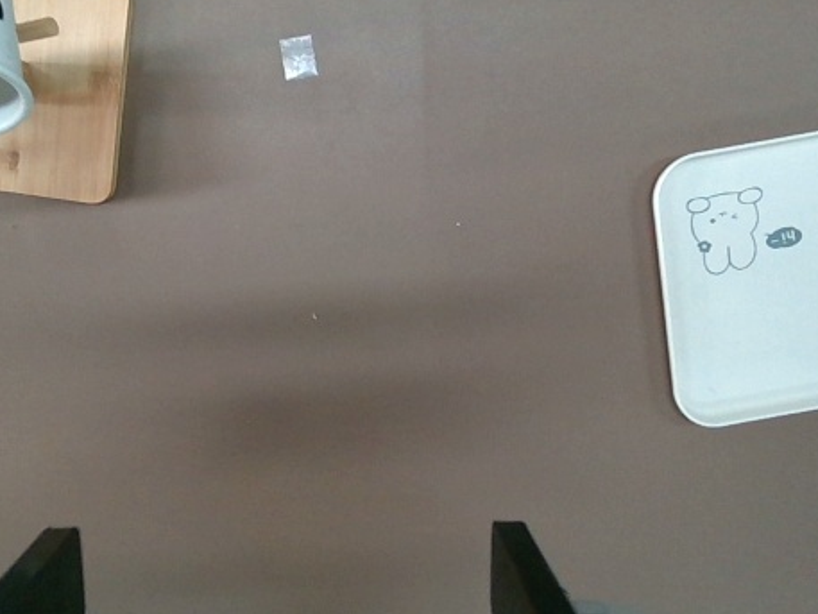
Operator: how far is the small white scrap @ (x=299, y=59) in front of gripper along the direction its pointing
Robot: 36.8 cm
Operator: To have my jaws aim straight at the small white scrap @ (x=299, y=59), which way in my camera view: up or down?
Robot: Up
